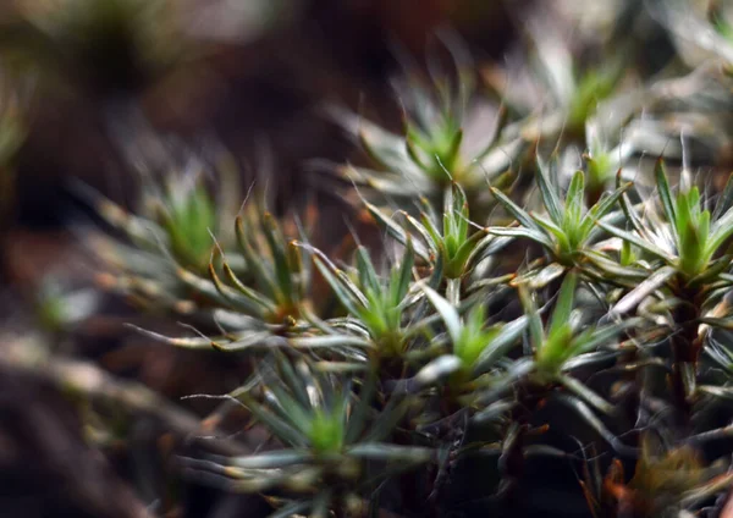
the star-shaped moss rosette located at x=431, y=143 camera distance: 70 millimeters
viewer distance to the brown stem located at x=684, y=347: 60 millimeters
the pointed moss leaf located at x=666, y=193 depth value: 60 millimeters
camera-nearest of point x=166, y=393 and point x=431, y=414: point x=431, y=414
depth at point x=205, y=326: 72 millimeters
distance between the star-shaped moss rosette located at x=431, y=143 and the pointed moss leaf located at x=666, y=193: 15 millimeters
